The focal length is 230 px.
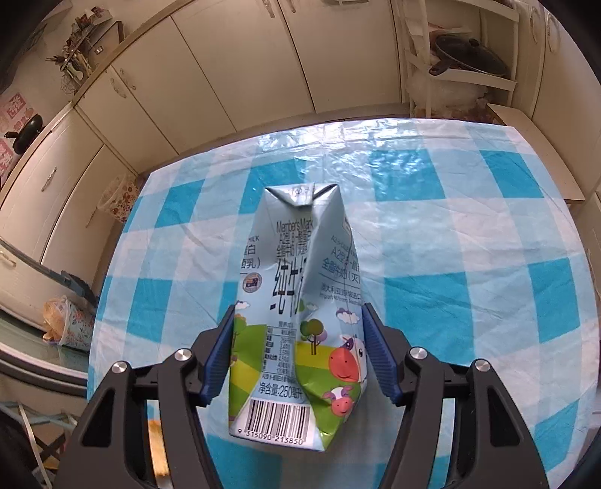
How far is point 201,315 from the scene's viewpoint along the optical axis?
15.4 centimetres

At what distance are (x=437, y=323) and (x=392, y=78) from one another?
91.9 centimetres

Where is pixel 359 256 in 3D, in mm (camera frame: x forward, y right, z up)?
(143, 37, -3)

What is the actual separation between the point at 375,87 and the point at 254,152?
0.78m

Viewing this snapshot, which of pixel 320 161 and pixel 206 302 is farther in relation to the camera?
pixel 320 161

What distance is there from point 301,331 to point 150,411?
162 millimetres

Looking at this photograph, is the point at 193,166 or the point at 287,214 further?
the point at 193,166

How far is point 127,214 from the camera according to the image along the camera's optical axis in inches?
33.22

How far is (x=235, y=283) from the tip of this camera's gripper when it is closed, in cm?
5.7

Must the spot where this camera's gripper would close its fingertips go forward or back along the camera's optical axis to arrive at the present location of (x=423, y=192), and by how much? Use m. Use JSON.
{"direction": "forward", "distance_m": 0.021}

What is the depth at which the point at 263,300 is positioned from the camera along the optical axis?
102mm

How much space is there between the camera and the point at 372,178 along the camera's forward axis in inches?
6.60

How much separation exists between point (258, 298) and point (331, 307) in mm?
33

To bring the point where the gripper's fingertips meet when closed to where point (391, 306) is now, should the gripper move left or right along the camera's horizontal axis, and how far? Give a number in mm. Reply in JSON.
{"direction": "right", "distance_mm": 51}

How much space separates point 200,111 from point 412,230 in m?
1.04

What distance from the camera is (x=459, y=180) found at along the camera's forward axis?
145 mm

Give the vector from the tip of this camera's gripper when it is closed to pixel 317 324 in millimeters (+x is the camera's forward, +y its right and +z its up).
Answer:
(-40, 6, 8)

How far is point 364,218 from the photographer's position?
154 millimetres

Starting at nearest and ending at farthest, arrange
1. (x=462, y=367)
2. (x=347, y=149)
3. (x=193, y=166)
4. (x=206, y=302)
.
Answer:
(x=462, y=367) < (x=206, y=302) < (x=347, y=149) < (x=193, y=166)

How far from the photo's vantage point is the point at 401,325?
0.384 feet

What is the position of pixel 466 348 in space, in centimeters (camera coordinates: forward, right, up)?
(9.8, 9.4, -5.5)

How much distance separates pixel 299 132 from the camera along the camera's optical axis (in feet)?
0.72

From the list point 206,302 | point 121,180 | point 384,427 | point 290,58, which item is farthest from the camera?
point 121,180

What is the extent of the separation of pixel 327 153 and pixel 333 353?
16.8 cm

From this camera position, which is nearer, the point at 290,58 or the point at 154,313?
the point at 154,313

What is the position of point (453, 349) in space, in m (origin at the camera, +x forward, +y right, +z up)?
(0.101, 0.086, -0.055)

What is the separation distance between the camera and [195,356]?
0.07 m
